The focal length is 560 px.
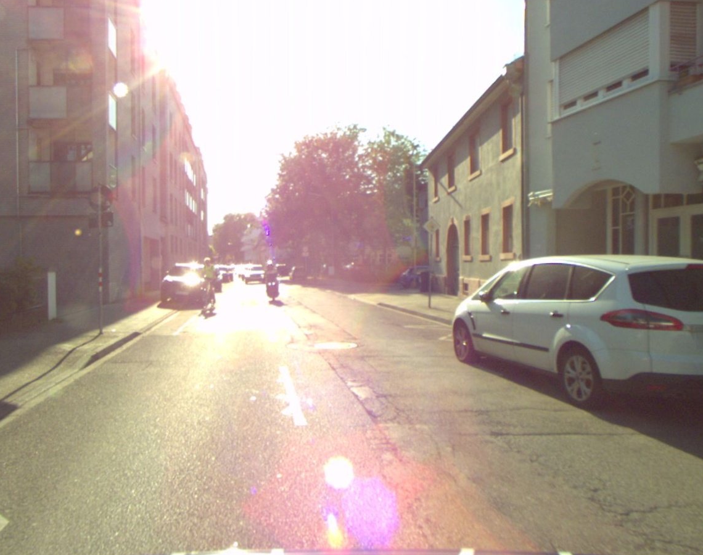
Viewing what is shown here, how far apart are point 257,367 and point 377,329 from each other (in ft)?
16.5

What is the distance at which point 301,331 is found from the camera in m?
12.8

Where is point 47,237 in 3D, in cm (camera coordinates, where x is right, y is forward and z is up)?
(-1118, 1922, 147)

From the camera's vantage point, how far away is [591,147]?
38.6 feet

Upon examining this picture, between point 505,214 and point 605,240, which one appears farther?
point 505,214

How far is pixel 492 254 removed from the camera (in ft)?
61.8

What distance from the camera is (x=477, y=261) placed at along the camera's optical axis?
20.9 metres

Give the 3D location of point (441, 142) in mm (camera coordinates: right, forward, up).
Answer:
(3685, 24765, 5786)

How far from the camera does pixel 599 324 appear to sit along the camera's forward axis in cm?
599

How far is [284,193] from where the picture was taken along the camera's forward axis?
67.0 metres

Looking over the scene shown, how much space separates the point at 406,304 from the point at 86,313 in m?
10.6

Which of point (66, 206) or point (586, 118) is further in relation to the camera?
point (66, 206)

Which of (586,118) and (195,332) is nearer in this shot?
(586,118)

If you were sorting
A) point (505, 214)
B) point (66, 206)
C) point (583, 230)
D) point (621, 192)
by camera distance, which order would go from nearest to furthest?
point (621, 192) → point (583, 230) → point (505, 214) → point (66, 206)

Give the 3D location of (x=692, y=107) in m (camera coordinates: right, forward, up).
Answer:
(5.39, 9.83, 2.74)

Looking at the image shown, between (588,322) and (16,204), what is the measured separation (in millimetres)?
19461

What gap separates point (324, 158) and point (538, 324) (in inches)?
2135

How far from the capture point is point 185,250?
45.6m

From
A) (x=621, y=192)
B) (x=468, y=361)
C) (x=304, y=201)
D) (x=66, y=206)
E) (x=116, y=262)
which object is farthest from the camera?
(x=304, y=201)

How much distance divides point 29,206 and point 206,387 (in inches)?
606

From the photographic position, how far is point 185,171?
4644 centimetres

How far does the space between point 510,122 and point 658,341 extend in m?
13.2

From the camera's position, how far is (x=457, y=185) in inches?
938
